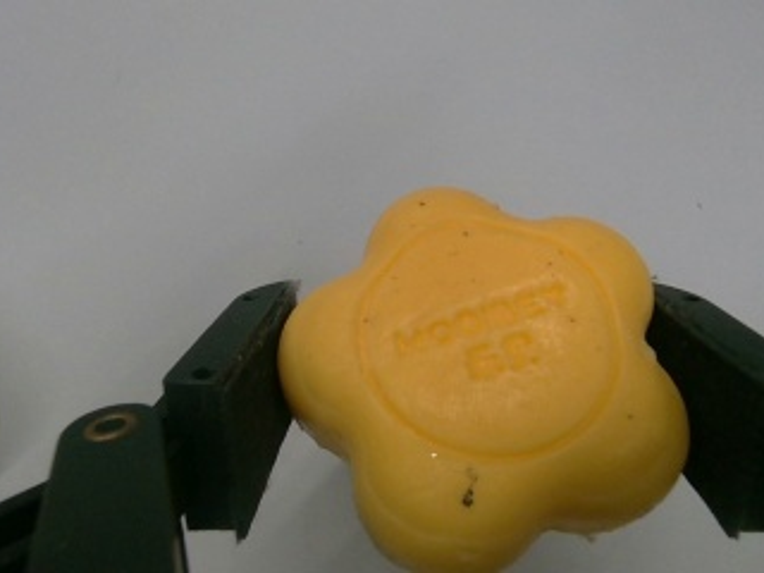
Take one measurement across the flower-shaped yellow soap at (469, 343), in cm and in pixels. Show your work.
Real span ≈ 5.5 cm
Opposite edges: (417, 195), (536, 532)
Span in pixels = sqrt((536 - 417)^2 + (532 - 195)^2) = 357 px
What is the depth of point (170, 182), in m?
0.18
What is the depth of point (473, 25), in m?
0.21
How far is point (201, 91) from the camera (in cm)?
20.1
